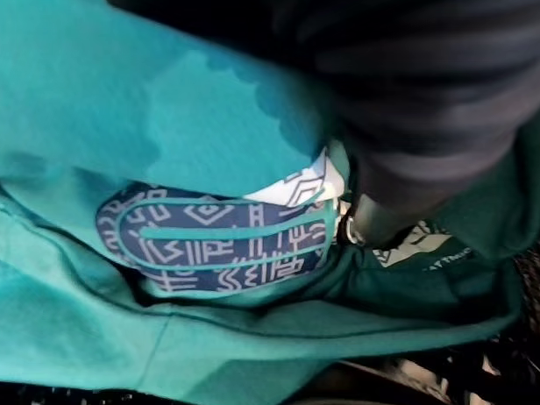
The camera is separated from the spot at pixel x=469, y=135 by 7.4 centimetres.
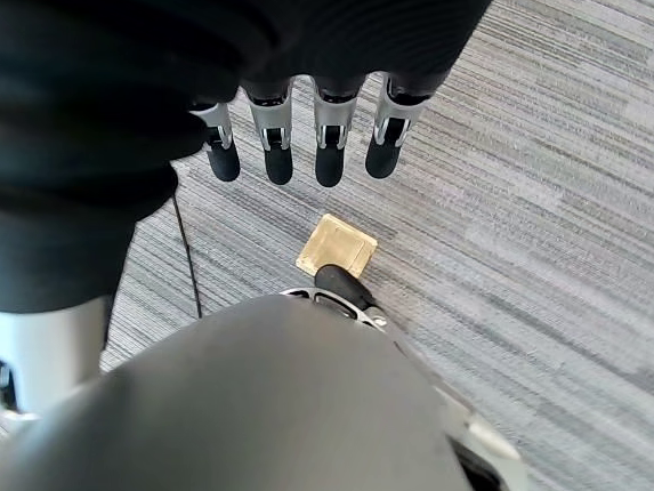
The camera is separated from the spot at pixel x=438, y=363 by 57.2 centimetres.
